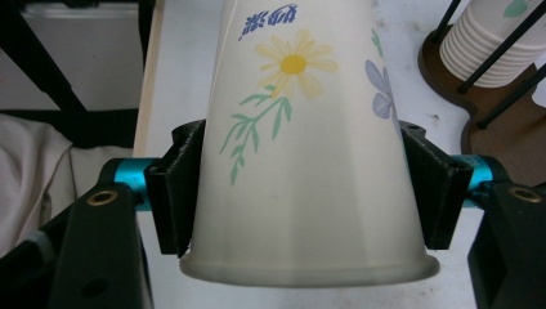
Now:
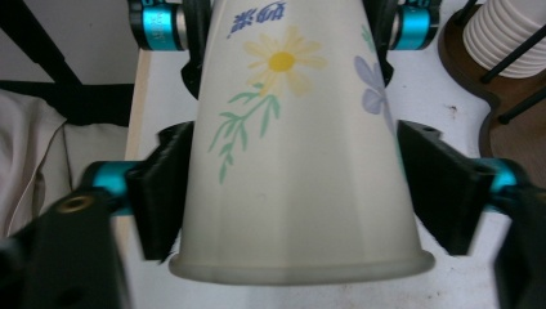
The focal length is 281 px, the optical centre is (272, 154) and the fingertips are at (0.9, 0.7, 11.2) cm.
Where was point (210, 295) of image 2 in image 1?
[217, 296]
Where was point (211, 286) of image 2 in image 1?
[220, 287]
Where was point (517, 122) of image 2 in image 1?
[493, 127]
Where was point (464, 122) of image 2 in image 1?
[446, 130]
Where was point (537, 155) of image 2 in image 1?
[515, 156]
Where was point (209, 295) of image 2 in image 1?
[215, 296]
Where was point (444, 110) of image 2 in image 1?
[428, 118]
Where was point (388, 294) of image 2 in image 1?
[383, 292]
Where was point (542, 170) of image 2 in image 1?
[520, 169]
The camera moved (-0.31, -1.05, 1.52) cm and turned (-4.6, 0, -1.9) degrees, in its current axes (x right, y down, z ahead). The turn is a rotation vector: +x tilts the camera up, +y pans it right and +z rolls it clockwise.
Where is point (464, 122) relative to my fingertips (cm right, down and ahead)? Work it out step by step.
Same point in image 1: (446, 130)
Lens distortion: small
Without the rotation = (446, 130) rotated by (4.6, 0, 1.9) degrees = (449, 113)
Disparity in x = 449 - 464 = -15 px
Pixels from centre = 449 - 272 = 177 px
Depth = (focal length · move right - pixels from centre · move ahead) / disparity = (281 · (-0.31) - 177 · 1.52) / (-15) = (-87.11 - 269.04) / (-15) = -356.15 / (-15) = 23.7 cm
Right of the camera = (x - centre x) · depth / focal length = (464 - 272) · 23.7 / 281 = 16.2 cm
Down from the camera = (y - centre y) · depth / focal length = (122 - 154) · 23.7 / 281 = -2.7 cm
Offset = (right, down, depth) - fingertips = (16.2, -2.7, 23.7) - (0.9, 0.7, 11.2) = (15.3, -3.4, 12.5) cm
Between the fingers? no
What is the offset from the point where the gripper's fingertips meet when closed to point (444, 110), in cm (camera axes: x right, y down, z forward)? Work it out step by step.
Same point in image 1: (428, 118)
Lens distortion: small, but the point shifts too little to triangulate reliably
Depth by eye ≈ 23.3 cm
Right of the camera = (x - centre x) · depth / focal length = (444 - 272) · 23.3 / 281 = 14.3 cm
Down from the camera = (y - centre y) · depth / focal length = (110 - 154) · 23.3 / 281 = -3.6 cm
Offset = (right, down, depth) - fingertips = (14.3, -3.6, 23.3) - (0.9, 0.7, 11.2) = (13.4, -4.3, 12.1) cm
Between the fingers? no
